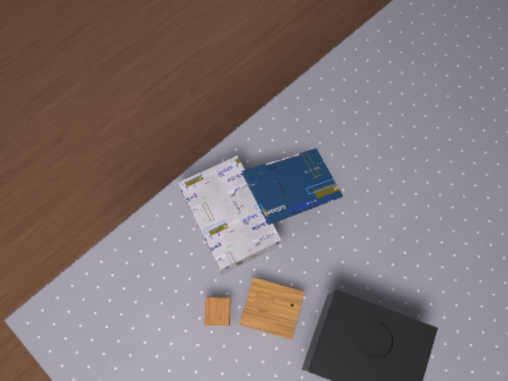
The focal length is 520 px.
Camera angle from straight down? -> Approximately 18 deg.
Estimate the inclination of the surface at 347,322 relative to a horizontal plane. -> Approximately 0 deg.
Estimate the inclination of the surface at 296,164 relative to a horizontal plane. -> Approximately 22 deg.
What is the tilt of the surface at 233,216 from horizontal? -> Approximately 0 deg.
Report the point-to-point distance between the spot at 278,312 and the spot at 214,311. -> Approximately 3.1 inches.
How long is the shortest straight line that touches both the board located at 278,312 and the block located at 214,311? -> Approximately 0.5 inches.
